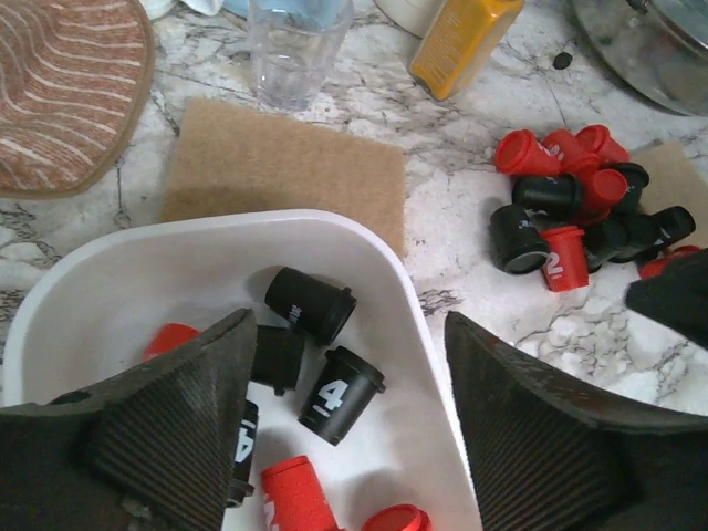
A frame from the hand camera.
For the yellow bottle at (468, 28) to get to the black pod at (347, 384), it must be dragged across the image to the left.
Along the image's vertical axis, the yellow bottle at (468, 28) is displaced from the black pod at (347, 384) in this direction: up.
